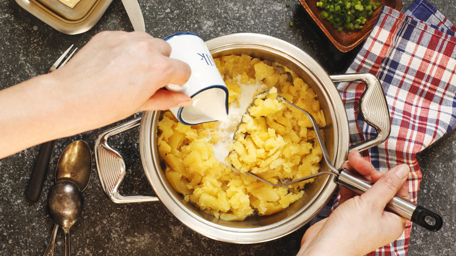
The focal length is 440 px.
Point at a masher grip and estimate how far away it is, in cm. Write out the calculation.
Position in the image: (394, 202)
Opposite edges: (339, 175), (441, 225)
Span in the image = sqrt((441 - 339)**2 + (225 - 175)**2) = 114 px
Real span ~ 11.2 cm
Depth = focal length * real span / span in the image = 440 * 11.2 / 114 = 43.2 cm
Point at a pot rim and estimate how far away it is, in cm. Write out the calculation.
Position in the image: (282, 224)
Opposite edges: (189, 226), (320, 66)
Span in the image = sqrt((320 - 189)**2 + (226 - 66)**2) = 207 px
Real span ~ 23.6 cm
Depth = focal length * real span / span in the image = 440 * 23.6 / 207 = 50.2 cm
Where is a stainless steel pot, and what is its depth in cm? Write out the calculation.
Position in the image: (312, 192)
Opposite edges: (113, 199), (382, 96)
Span in the image = sqrt((382 - 113)**2 + (199 - 96)**2) = 288 px
Real span ~ 33.1 cm
Depth = focal length * real span / span in the image = 440 * 33.1 / 288 = 50.6 cm
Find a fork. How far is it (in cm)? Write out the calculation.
Position in the image: (45, 146)
Opposite edges: (32, 201), (72, 44)
Span in the image = sqrt((72 - 32)**2 + (201 - 44)**2) = 162 px
Real span ~ 20.7 cm
Depth = focal length * real span / span in the image = 440 * 20.7 / 162 = 56.2 cm
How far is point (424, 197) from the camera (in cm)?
59.8
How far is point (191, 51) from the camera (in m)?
0.44
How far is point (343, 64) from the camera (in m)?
0.60
